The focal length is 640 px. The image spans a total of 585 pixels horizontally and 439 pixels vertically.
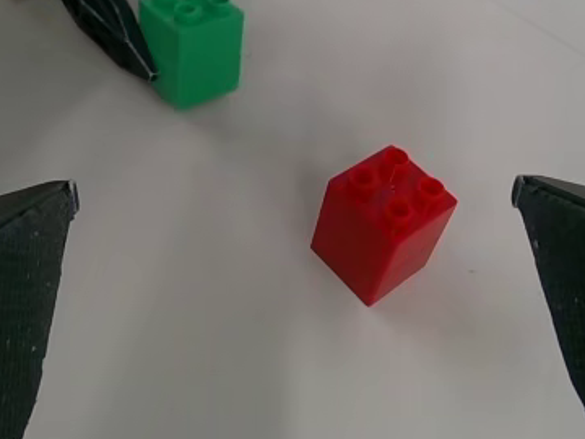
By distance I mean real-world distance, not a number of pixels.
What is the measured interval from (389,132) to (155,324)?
0.440ft

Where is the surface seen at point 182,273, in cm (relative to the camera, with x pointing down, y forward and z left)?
(1.8, 22.3, 3.8)

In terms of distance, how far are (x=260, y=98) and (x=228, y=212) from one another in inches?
2.69

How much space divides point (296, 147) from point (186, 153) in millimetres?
46

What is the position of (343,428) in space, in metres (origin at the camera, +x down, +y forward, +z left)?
(0.061, 0.199, -0.015)

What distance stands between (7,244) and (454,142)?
237 mm

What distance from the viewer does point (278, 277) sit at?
0.23 meters

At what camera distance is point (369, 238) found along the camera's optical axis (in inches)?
8.20

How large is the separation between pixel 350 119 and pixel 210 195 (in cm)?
7.8

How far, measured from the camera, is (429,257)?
0.23 meters

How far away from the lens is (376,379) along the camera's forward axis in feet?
0.69

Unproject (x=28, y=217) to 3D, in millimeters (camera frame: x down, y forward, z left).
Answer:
(0, 82, 34)

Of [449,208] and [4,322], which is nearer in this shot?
[4,322]

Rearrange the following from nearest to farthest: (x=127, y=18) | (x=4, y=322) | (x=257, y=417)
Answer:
(x=4, y=322), (x=257, y=417), (x=127, y=18)

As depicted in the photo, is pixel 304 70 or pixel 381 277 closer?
pixel 381 277

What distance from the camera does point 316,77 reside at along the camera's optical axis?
11.86 inches

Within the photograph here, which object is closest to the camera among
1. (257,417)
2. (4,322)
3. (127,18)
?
(4,322)

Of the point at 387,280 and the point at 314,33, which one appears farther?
the point at 314,33

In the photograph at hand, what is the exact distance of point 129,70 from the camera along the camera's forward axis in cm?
27.8

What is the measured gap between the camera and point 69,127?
0.845 feet

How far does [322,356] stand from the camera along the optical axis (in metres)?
0.21

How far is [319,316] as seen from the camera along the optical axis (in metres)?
0.22

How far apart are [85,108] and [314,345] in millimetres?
139
